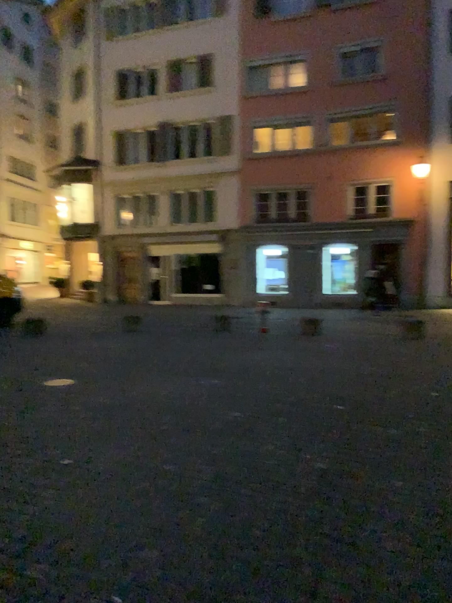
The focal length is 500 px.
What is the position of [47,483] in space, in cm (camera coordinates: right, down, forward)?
(-110, 116, 309)

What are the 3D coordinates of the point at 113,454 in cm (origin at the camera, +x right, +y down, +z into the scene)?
(-79, 113, 353)

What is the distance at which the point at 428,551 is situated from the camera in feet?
7.45

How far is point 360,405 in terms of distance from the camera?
4.57 meters

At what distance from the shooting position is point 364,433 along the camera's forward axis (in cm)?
386

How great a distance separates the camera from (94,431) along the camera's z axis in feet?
13.2

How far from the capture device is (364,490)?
292 centimetres

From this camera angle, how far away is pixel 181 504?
2.79 meters

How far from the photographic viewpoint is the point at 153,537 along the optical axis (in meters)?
2.46

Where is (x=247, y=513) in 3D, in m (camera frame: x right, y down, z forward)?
(0.12, 1.17, 2.68)

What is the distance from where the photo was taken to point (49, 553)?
7.63 feet

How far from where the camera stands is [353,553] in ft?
7.50

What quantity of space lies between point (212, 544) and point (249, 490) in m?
0.60

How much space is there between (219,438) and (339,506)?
4.24 feet
